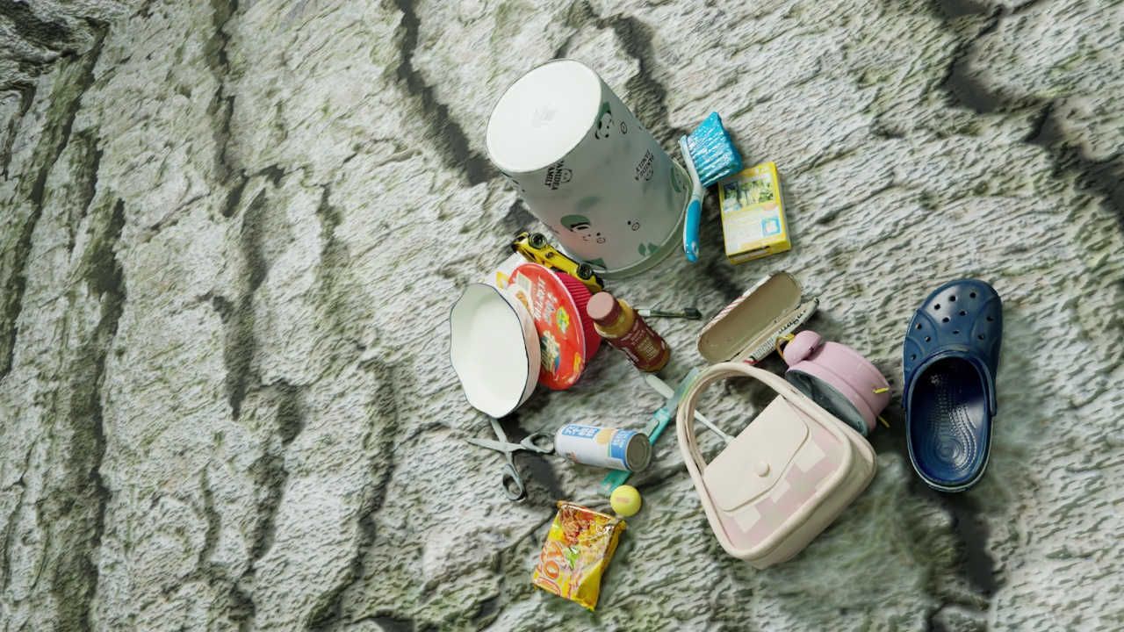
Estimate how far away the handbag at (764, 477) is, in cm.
96.2
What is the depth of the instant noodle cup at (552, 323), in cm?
118.5
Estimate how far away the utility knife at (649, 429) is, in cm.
109.8
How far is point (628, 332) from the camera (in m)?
1.065
